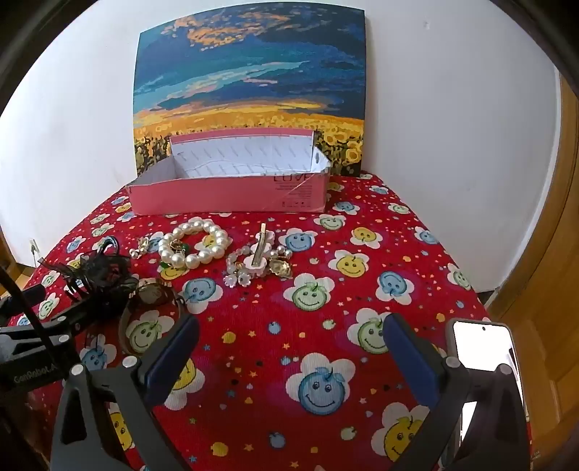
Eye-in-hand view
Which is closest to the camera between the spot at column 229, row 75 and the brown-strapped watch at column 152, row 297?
The brown-strapped watch at column 152, row 297
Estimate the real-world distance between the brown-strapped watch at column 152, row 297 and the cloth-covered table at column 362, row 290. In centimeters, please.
16.5 cm
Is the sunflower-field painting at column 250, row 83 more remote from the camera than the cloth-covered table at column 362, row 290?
Yes
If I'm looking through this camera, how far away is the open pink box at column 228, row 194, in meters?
0.249 m
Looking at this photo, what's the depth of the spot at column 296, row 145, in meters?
0.360 m
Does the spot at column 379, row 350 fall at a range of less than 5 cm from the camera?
No
